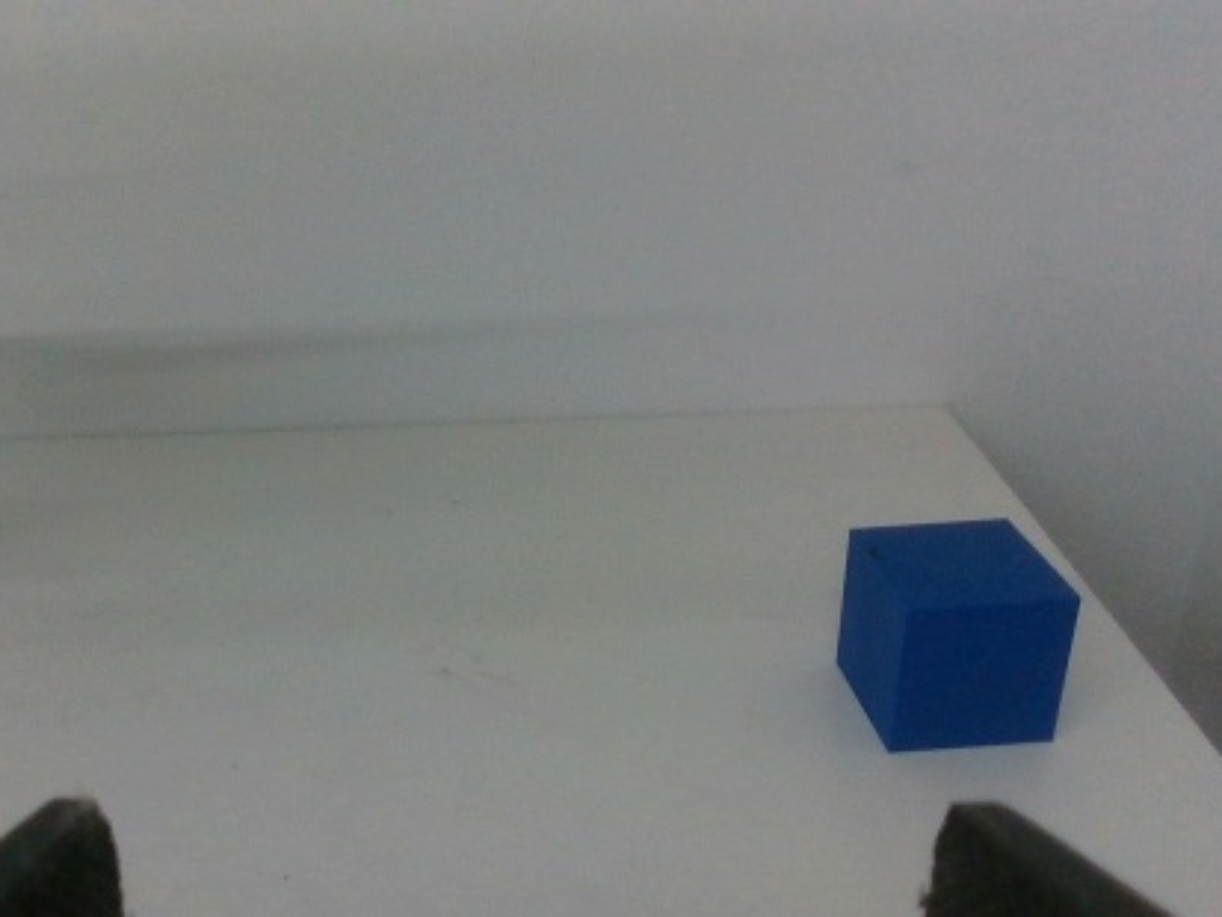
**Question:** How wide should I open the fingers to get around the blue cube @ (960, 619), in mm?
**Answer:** About 72 mm.

